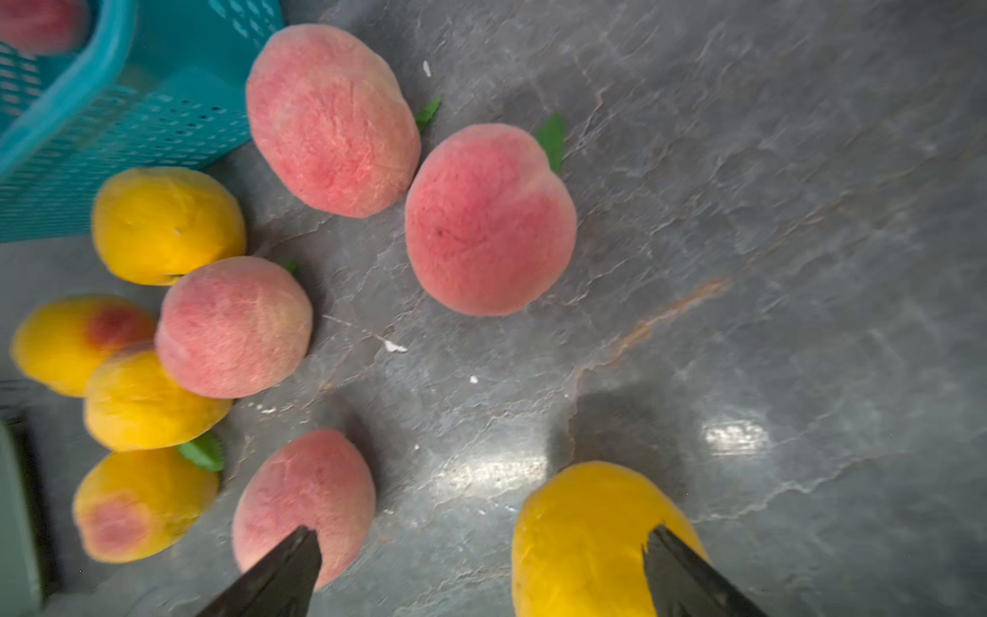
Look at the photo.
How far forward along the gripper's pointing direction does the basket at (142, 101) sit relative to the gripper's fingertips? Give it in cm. 12.4cm.
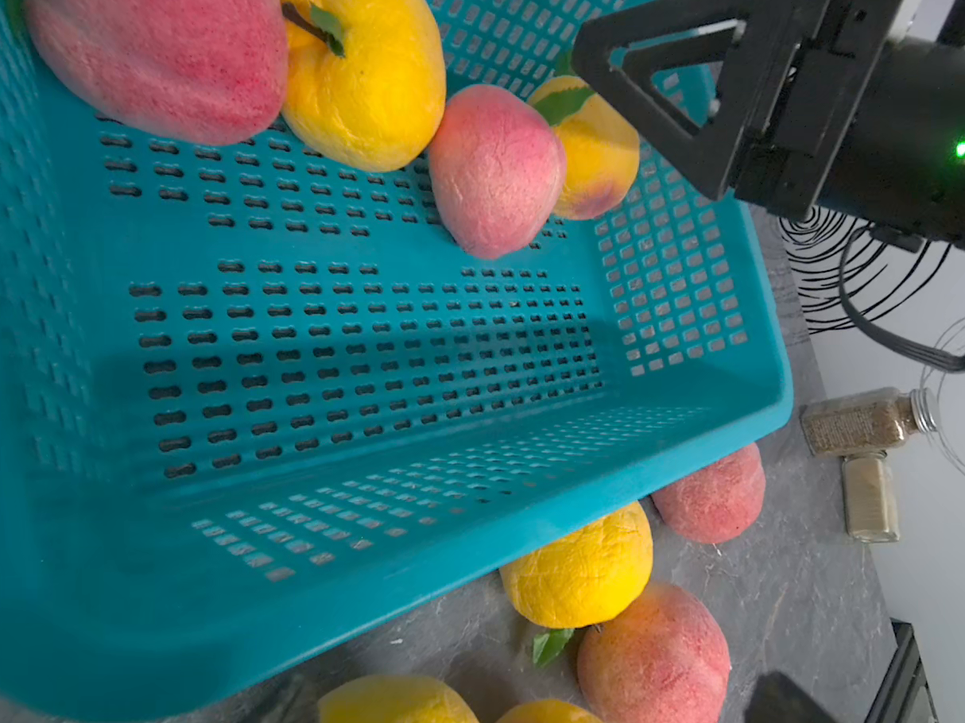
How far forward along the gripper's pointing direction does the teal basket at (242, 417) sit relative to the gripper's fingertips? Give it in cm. 11.9cm.
